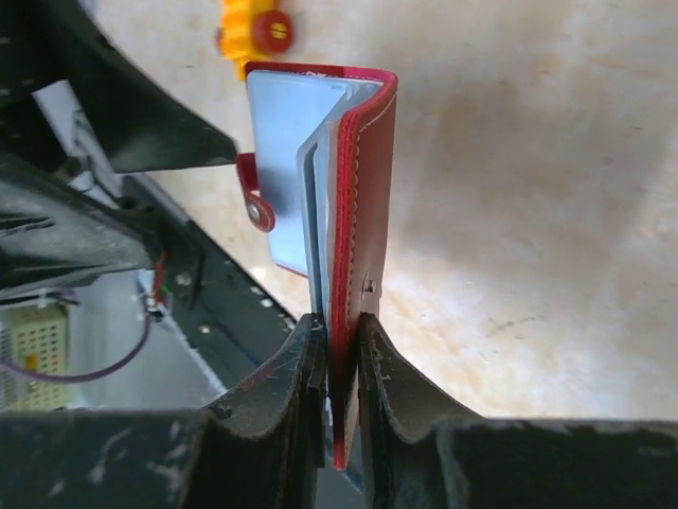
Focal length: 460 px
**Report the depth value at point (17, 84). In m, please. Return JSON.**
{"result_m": 0.202}

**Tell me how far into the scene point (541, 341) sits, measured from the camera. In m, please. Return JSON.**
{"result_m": 0.212}

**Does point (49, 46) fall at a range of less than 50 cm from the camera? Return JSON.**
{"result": true}

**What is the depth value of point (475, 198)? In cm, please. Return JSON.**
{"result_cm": 22.9}

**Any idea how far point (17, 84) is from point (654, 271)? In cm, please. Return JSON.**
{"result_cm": 27.8}

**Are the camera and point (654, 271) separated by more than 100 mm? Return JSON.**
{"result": true}

